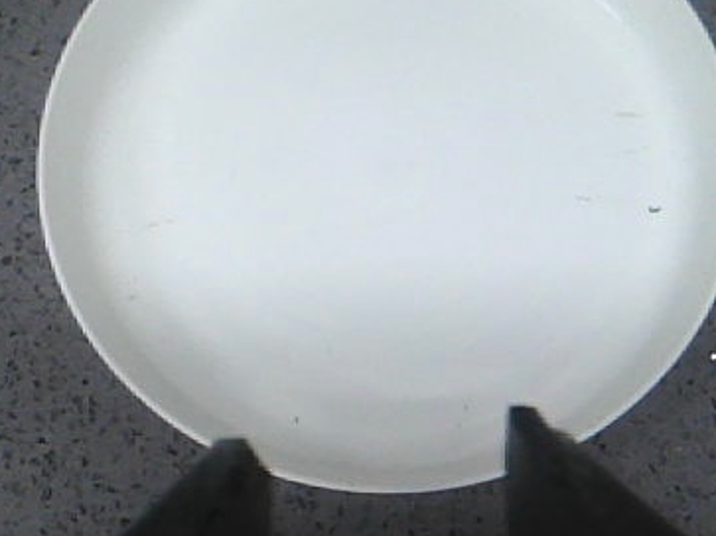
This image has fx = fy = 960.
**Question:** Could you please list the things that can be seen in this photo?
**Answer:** A white plate, a speckled grey surface and two dark gripper fingers are in view.

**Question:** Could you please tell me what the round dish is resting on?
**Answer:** A speckled surface

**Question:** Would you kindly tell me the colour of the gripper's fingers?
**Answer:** The gripper's fingers are black.

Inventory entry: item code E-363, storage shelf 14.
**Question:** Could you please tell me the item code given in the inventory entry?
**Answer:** E-363

**Question:** is pixel column 559, row 517 behind the white plate at column 387, row 164 depth-wise
**Answer:** nope

